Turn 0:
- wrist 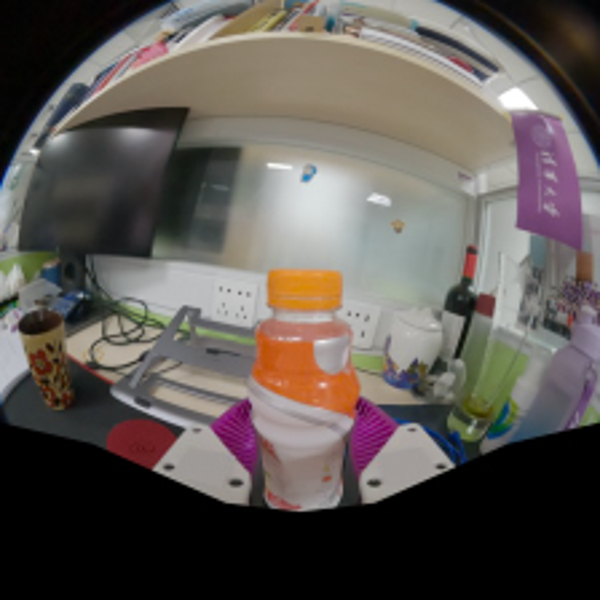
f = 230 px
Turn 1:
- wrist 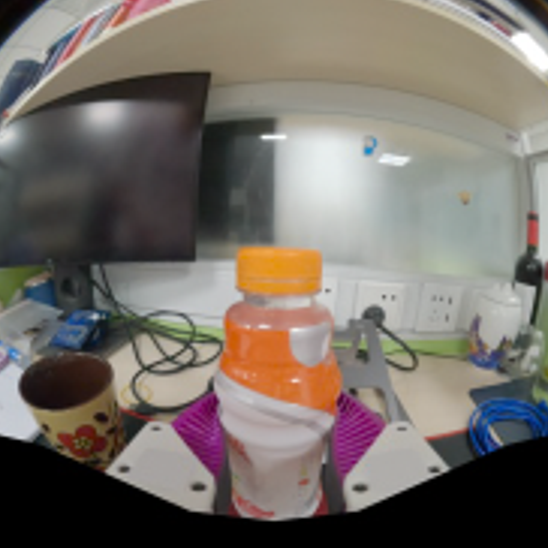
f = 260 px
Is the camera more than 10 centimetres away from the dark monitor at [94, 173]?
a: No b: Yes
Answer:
b
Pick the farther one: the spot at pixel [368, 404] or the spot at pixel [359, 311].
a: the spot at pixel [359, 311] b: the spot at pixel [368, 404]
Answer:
a
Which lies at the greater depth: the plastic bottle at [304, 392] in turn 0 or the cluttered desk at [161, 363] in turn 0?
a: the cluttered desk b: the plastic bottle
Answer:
a
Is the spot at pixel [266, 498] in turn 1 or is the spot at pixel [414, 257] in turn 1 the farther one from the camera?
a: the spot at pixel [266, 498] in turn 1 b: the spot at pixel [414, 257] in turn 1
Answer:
b
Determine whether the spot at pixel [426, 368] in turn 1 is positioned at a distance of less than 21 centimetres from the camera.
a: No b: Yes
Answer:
a
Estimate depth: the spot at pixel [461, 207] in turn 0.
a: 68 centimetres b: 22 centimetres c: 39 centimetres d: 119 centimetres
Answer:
c
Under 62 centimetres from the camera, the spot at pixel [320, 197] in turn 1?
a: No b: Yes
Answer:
b
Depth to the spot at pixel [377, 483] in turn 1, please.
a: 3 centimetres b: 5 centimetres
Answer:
b
